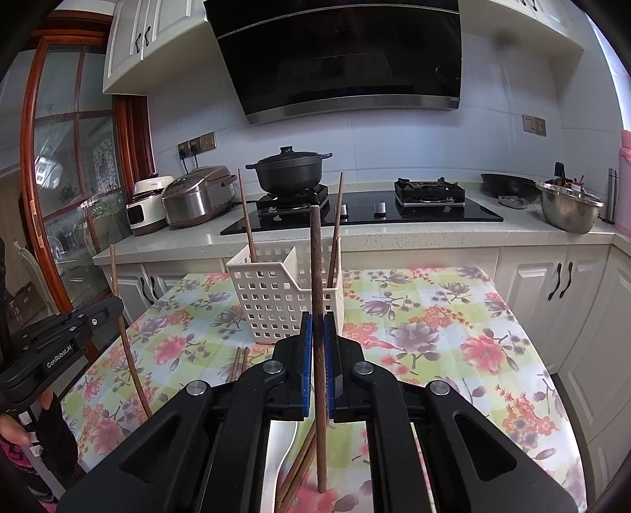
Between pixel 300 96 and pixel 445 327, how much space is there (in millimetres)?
919

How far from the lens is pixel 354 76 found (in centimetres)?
71.1

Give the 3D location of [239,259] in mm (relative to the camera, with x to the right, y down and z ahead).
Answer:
(-112, -1, 342)

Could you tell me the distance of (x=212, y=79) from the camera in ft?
2.965

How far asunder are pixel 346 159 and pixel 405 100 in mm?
374

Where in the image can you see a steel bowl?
(570,209)

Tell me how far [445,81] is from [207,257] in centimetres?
104.4

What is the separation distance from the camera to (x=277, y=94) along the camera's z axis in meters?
0.793

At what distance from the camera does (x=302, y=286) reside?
0.397 m

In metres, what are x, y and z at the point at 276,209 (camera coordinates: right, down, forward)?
(-0.132, -0.165, 0.769)

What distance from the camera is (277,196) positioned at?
780 millimetres

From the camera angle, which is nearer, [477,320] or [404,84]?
[477,320]

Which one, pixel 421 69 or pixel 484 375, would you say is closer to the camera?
pixel 484 375

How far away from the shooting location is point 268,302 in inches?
13.00

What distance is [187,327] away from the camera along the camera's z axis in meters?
0.432

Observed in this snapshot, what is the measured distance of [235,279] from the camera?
322 mm

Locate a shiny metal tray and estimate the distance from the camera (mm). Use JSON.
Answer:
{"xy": [282, 454], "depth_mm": 200}

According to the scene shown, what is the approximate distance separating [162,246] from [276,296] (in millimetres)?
571

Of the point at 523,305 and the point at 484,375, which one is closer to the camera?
the point at 484,375
